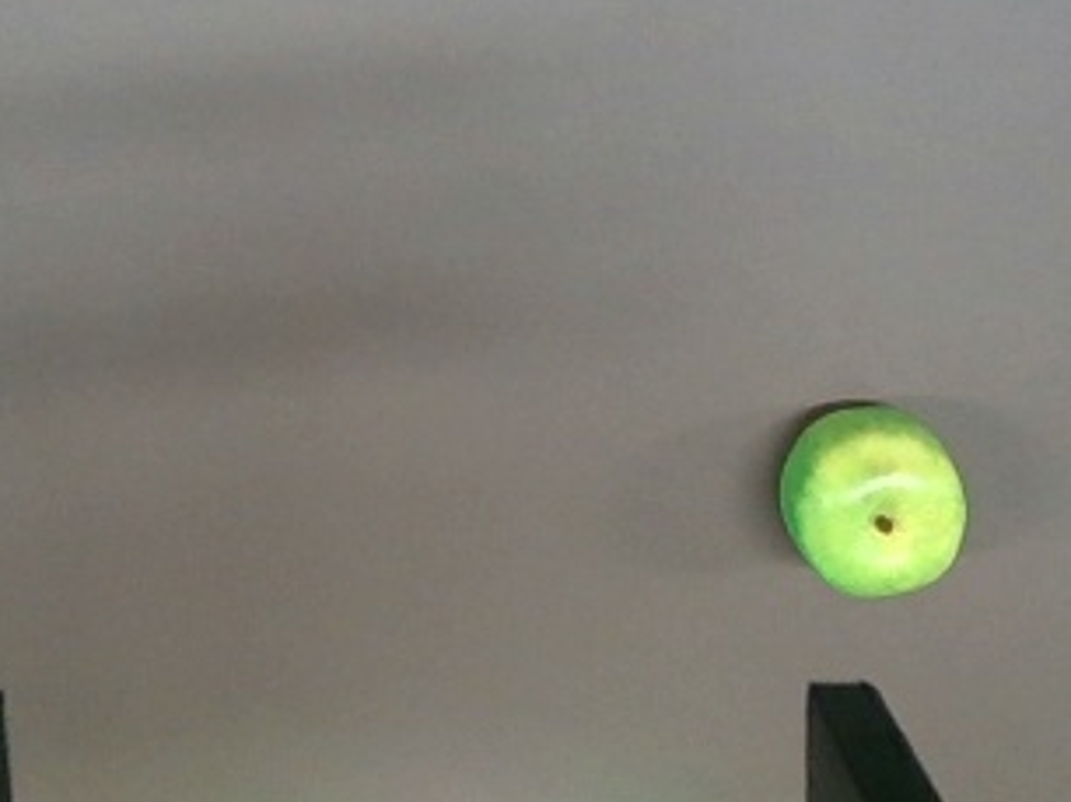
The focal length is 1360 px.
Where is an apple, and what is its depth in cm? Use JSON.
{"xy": [866, 485], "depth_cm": 57.7}
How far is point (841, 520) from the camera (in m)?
0.579
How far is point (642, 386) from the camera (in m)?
0.632
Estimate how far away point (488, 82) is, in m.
0.594
